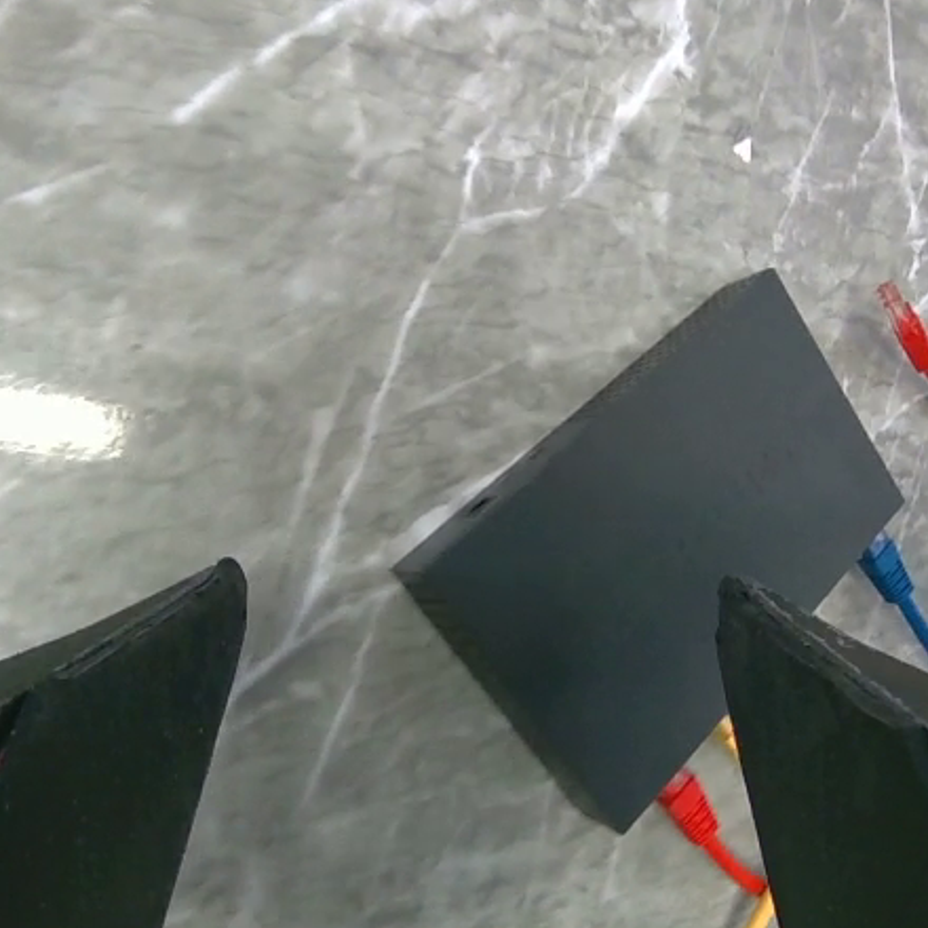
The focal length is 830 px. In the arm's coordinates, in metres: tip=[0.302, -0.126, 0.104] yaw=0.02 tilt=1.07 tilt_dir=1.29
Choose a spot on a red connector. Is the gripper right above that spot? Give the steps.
Red connector: at (686, 802)
Going straight down, the gripper lands at: (340, 588)
Offset right in the image ≈ 0.109 m
Offset up in the image ≈ -0.066 m
Image right, in the arm's axes = (cos(yaw), sin(yaw)) = (cos(0.02), sin(0.02)) = (1.000, 0.020)
Image up, in the arm's axes = (-sin(yaw), cos(yaw)) = (-0.020, 1.000)
Move = offset right × image right + offset up × image up = 0.109 × (1.000, 0.020) + (-0.066) × (-0.020, 1.000) = (0.110, -0.064) m
Goal = tip + move = (0.302, -0.126) + (0.110, -0.064) = (0.412, -0.190) m
Distance to move = √(0.110² + (-0.064)²) = 0.127 m
Lined up (within 0.02 m)? 0.127 ≥ 0.02, so no
